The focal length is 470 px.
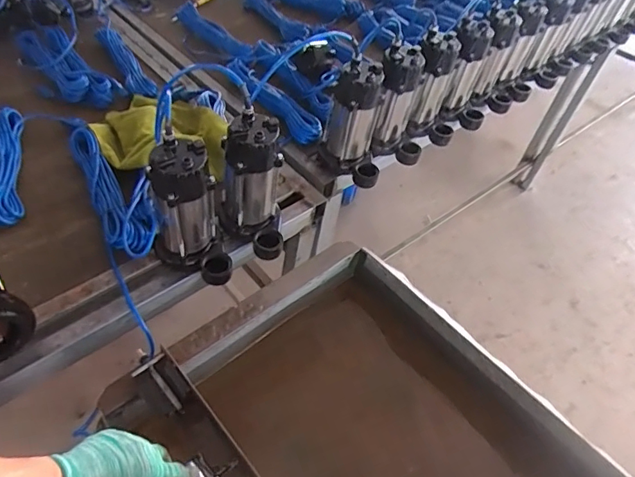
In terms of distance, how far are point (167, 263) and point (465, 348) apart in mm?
564

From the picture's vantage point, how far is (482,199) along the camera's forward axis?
230.4 centimetres

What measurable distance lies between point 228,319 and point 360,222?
150.5 cm

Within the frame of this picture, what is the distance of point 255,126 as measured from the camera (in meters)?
0.830

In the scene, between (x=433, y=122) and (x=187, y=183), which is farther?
(x=433, y=122)

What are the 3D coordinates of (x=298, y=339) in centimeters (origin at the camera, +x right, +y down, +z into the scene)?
(-4.2, 21.4, 100.6)

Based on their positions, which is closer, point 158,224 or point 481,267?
point 158,224

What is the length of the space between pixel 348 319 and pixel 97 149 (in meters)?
0.657

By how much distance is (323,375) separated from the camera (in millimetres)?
966

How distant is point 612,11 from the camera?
1.724 meters

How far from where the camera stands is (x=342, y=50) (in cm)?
132.3

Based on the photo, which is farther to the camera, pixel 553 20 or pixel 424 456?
pixel 553 20

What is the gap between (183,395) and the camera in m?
0.690

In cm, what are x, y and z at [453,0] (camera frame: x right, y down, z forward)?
(51.5, -90.4, 184.6)

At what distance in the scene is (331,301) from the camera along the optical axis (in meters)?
1.021

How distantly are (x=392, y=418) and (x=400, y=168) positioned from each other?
1.615 m

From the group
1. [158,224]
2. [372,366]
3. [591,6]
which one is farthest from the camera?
[591,6]

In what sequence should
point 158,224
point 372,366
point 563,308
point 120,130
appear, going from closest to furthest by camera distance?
point 158,224 → point 372,366 → point 120,130 → point 563,308

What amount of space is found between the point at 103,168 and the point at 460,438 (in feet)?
2.932

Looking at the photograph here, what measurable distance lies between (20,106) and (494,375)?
1266 mm

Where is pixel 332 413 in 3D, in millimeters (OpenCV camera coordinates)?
(28, 340, 927)

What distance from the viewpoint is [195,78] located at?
1.307 m

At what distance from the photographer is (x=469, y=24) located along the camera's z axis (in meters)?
1.211
